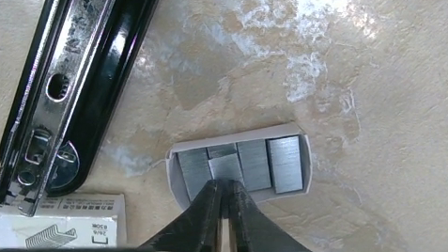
how far forward along the gripper's pointing direction is the staples located at 251,165 relative to the finger tips
(Unit: mm) ~14 mm.
how far forward along the gripper's pointing direction is the open stapler located at 90,54 relative to the finger tips
(Unit: mm) ~14 mm.
Tell me the sideways distance I'd have to cover to line up with the staples located at 251,165. (Unit: mm) 11 mm to the right.
How far across, left or right, is the staple box located at 57,224 from the jaws? (Unit: mm) 71 mm to the left.
